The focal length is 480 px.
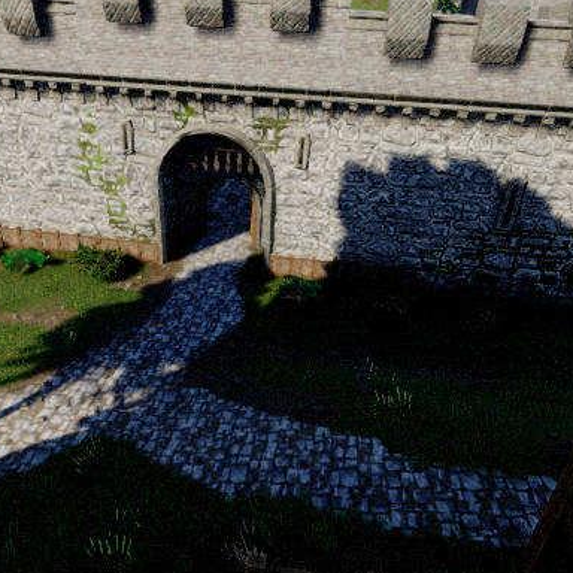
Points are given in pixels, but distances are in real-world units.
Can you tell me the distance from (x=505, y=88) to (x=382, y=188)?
5.58 meters

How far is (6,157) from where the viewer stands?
20526 mm

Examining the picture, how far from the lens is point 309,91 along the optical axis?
17274 mm

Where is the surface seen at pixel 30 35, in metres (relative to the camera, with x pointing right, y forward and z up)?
(-9.64, 16.89, 9.48)

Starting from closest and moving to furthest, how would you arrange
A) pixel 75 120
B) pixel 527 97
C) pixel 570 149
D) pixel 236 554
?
pixel 236 554 → pixel 527 97 → pixel 570 149 → pixel 75 120

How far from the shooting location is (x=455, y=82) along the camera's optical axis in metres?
16.6

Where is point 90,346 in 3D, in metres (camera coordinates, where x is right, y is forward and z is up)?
(-7.12, 17.23, -2.12)

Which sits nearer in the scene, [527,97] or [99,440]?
[99,440]

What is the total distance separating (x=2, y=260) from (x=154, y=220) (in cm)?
727

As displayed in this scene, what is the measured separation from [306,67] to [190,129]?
5286 mm

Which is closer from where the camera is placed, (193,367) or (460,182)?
(193,367)

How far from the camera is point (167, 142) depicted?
19.2 meters

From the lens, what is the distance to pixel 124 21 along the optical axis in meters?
16.3

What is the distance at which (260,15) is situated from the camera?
16046mm

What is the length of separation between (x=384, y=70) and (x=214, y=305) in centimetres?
1116

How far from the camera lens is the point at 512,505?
36.6 feet

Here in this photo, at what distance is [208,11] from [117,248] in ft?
37.3

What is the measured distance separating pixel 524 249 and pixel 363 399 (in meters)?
10.7

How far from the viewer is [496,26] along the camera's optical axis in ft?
49.7

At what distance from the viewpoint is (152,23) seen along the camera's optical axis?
1650 cm

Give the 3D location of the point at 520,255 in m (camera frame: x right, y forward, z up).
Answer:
(9.83, 20.53, 1.38)

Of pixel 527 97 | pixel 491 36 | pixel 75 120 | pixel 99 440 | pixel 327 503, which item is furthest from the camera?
pixel 75 120

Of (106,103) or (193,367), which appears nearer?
(193,367)
